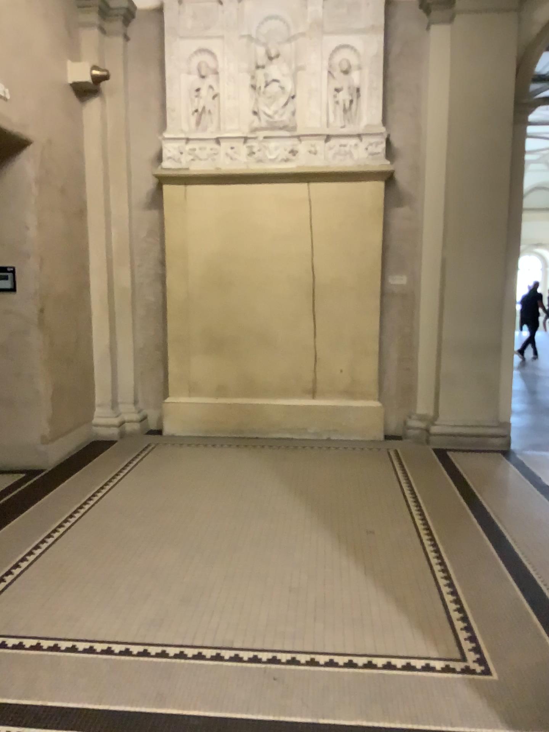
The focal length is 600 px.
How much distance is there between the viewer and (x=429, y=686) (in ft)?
7.75

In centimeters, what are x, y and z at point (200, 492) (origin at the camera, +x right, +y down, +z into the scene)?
(-55, 100, 451)

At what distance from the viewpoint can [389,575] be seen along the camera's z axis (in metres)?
3.23

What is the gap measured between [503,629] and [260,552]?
1374 millimetres

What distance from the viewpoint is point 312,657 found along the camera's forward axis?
8.34 ft

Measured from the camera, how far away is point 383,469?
5.00 metres

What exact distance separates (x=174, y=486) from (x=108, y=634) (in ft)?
6.37

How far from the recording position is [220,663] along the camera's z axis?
8.23 feet

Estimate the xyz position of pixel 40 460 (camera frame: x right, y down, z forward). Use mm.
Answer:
(-1928, 846, 4969)

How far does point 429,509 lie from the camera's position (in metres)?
4.14

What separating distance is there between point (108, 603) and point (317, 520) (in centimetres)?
151

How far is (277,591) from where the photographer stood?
307 centimetres

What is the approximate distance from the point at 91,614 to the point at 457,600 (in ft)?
5.82

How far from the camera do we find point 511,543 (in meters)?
3.62

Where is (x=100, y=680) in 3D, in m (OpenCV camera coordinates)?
(-0.69, 1.28, 2.39)

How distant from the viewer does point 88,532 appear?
3.78 metres
